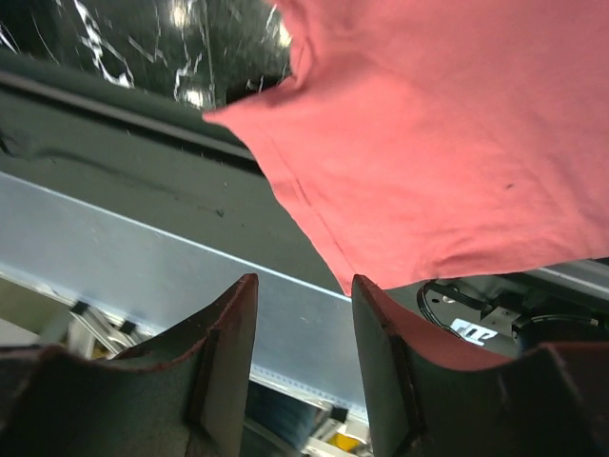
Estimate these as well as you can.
How far should I advance the hand so its fingertips are level with the red cloth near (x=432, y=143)?
around 8.4 centimeters
gripper axis vs the red cloth: inside 4.8 centimeters?
no
